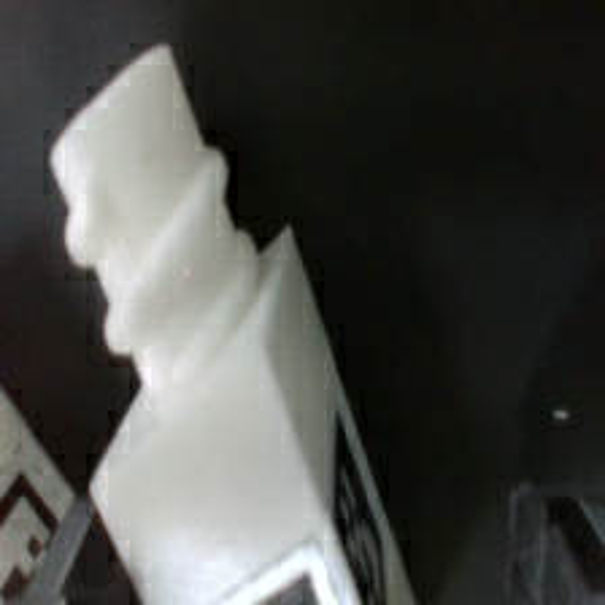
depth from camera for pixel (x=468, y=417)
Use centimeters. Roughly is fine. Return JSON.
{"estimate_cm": 9}
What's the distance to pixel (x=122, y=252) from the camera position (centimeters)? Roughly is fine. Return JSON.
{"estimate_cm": 6}
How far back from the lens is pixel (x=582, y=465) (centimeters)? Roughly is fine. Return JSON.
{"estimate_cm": 9}
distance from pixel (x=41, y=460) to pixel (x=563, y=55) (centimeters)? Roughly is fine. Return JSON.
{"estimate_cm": 12}
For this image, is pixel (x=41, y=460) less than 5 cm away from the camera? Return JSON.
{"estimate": false}
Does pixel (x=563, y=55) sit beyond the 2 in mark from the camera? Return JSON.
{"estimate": true}
